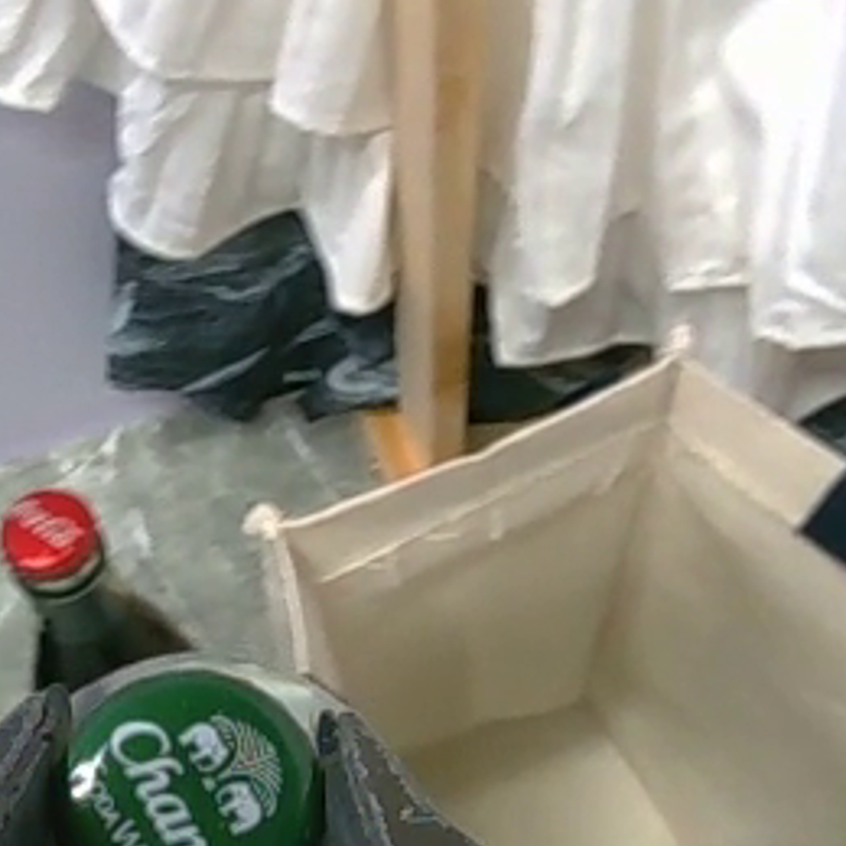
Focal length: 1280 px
Question: Across the image, toward the bag at (658, 645), which way does the red Coca-Cola cap at (50, 538) need to go? Left or right?
Answer: right

Question: Using the bag at (658, 645) as the baseline, is the red Coca-Cola cap at (50, 538) closer to the camera or farther from it?
Answer: closer

Question: Does the red Coca-Cola cap at (50, 538) span less than 1 cm in width? Write 1 for yes and 0 for no.
Answer: 0

